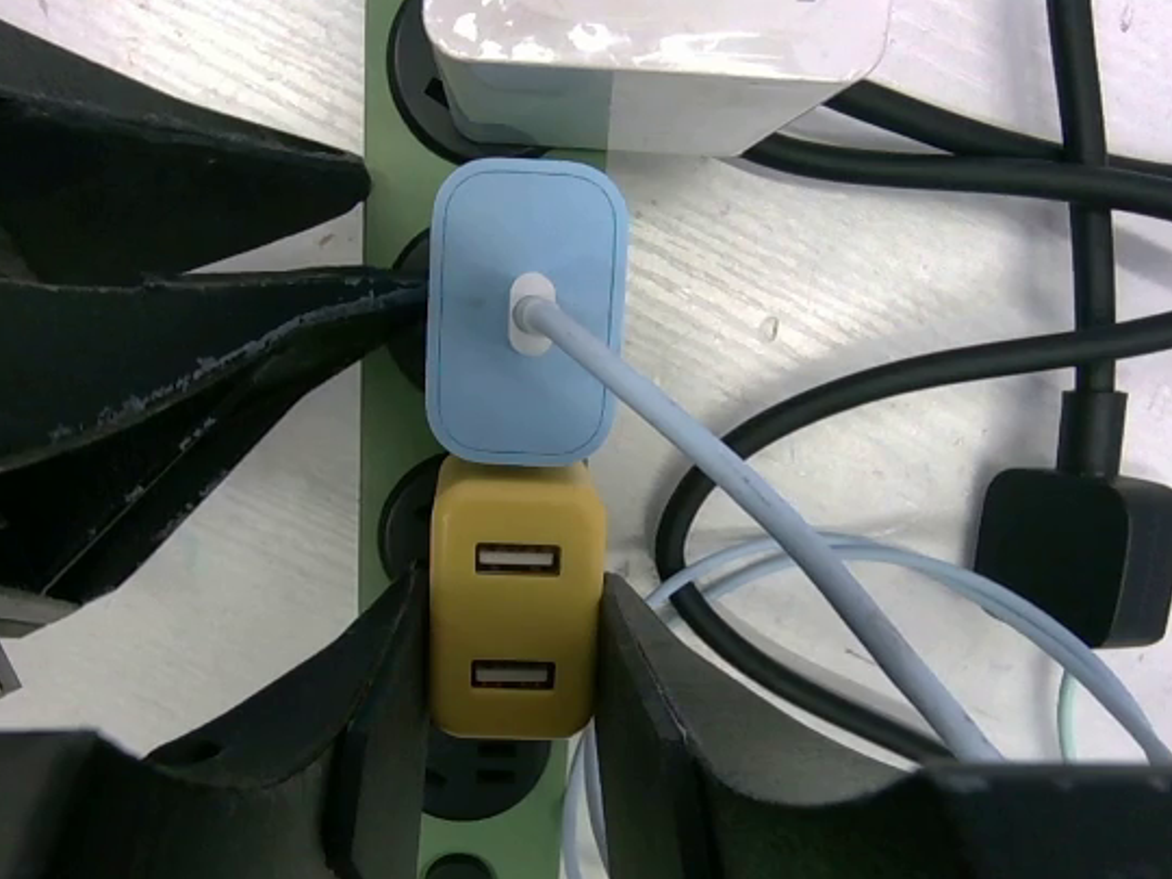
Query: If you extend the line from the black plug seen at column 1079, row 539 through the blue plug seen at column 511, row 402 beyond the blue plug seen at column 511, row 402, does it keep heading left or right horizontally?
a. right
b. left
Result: b.
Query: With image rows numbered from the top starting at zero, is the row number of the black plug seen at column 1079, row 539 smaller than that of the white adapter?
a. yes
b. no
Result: b.
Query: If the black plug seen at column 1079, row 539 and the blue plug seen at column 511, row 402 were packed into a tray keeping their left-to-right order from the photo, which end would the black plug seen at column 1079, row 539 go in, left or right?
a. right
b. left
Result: a.
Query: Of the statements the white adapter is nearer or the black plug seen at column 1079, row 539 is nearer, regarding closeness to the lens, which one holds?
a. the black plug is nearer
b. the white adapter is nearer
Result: b.
